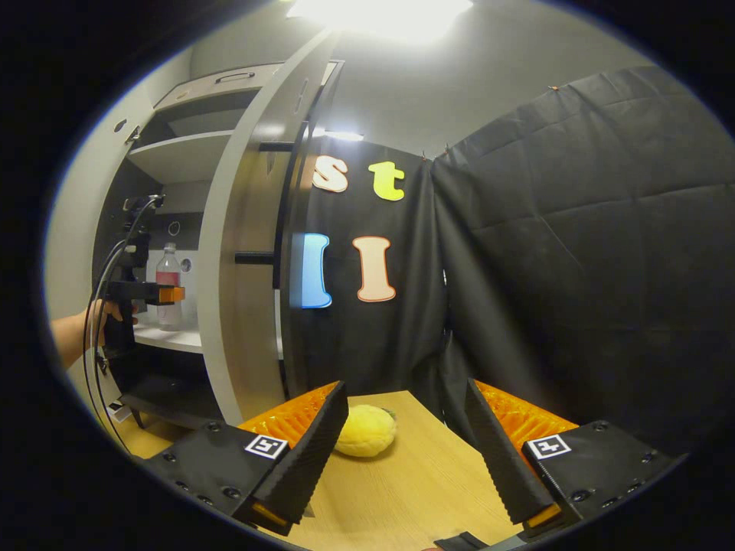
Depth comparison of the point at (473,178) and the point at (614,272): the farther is the point at (473,178).
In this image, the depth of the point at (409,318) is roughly 1059 millimeters.
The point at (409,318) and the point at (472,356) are 338 millimeters apart.
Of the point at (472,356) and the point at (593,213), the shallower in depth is the point at (593,213).
